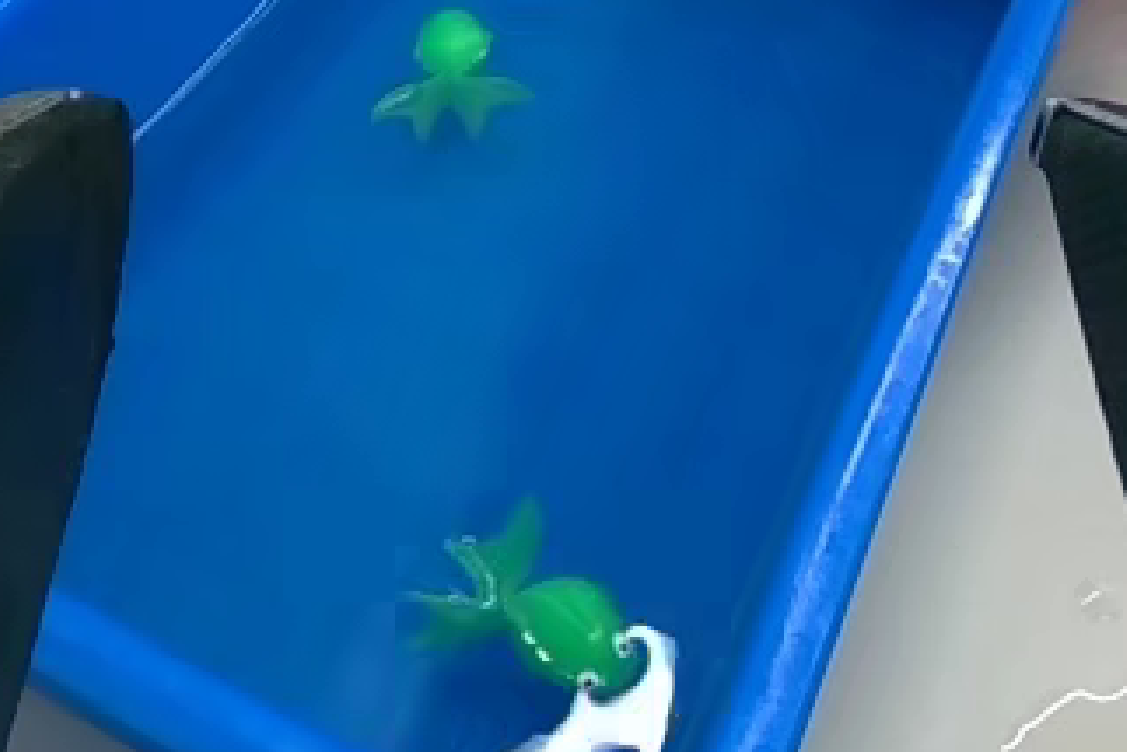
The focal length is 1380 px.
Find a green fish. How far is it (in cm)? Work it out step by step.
Location: (565, 627)
Edge pixels: (453, 540), (569, 684)
Size in the image = √((569 − 453)² + (684 − 540)²) = 185 px
Real size ≈ 3.1 cm
Distance = focal length × real size / size in the image = 1380 × 3.1 / 185 = 23.1 cm
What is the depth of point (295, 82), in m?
0.331
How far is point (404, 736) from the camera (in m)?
0.215
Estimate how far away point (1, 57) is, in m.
0.261
